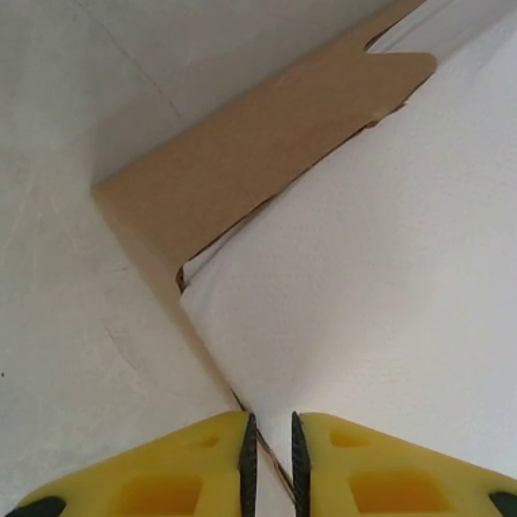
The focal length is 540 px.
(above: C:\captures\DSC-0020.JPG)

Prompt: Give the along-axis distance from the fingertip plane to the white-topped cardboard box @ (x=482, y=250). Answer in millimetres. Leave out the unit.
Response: 32

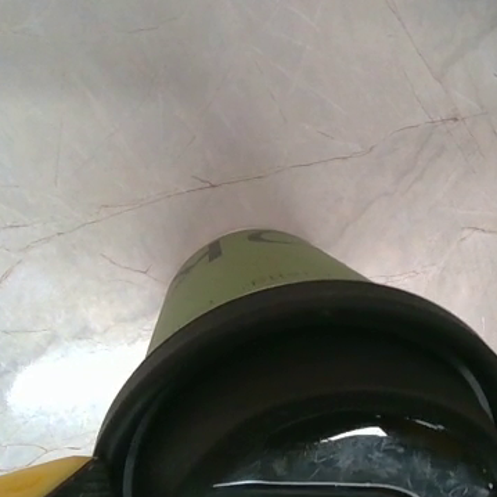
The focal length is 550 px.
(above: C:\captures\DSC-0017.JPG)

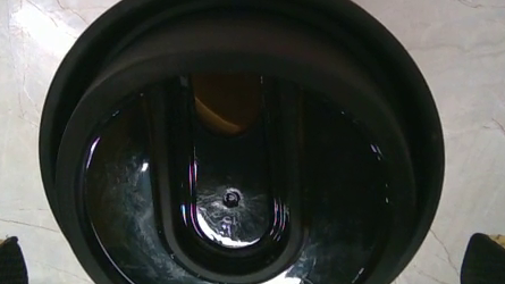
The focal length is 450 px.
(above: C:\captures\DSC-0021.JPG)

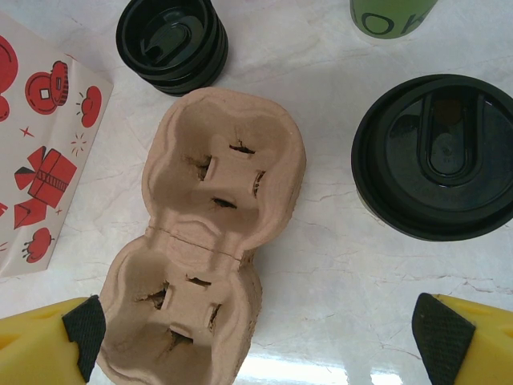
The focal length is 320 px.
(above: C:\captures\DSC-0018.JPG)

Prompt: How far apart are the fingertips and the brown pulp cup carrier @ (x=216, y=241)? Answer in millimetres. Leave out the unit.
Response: 116

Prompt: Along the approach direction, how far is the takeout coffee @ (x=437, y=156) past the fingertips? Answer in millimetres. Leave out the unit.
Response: 81

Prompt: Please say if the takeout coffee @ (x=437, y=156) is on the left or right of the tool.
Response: right

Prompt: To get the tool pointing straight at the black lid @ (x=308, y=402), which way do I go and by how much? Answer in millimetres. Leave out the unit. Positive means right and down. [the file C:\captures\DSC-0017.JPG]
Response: -4, -18

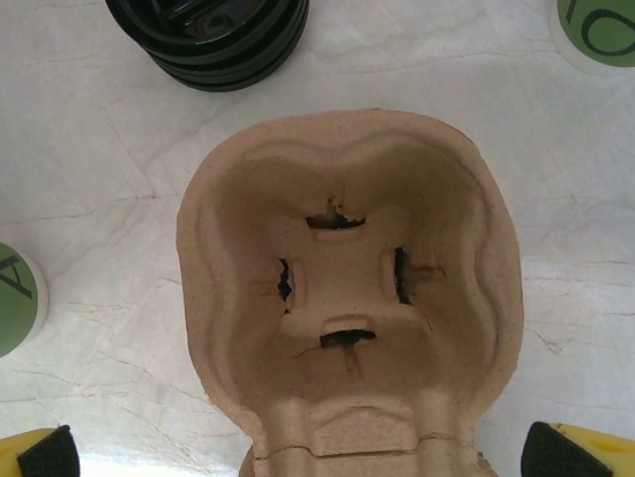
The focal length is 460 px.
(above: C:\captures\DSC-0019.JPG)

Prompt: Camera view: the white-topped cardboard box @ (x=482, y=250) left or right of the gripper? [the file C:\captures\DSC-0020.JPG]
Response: right

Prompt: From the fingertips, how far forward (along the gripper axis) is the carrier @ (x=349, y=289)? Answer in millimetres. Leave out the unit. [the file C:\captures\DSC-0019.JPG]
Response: 94

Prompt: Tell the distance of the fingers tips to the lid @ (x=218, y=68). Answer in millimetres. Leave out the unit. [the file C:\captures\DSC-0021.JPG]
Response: 42

